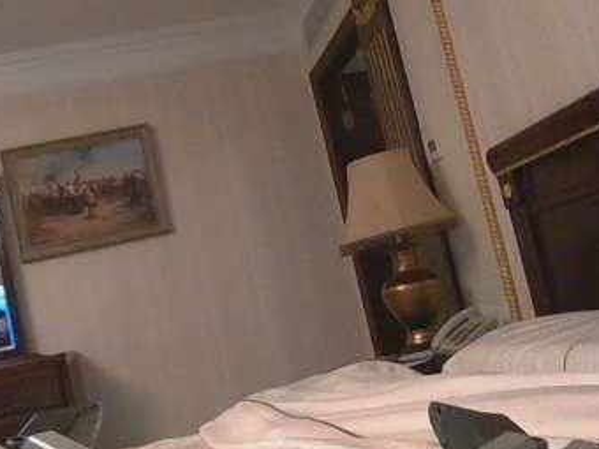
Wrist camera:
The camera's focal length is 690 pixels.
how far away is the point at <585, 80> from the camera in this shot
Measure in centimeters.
181 centimeters
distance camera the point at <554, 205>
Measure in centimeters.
195 centimeters
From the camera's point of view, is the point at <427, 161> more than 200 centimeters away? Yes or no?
yes
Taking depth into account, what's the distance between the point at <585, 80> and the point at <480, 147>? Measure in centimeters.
57 centimeters
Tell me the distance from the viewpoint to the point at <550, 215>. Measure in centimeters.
198 centimeters
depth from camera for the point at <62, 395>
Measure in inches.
117 inches
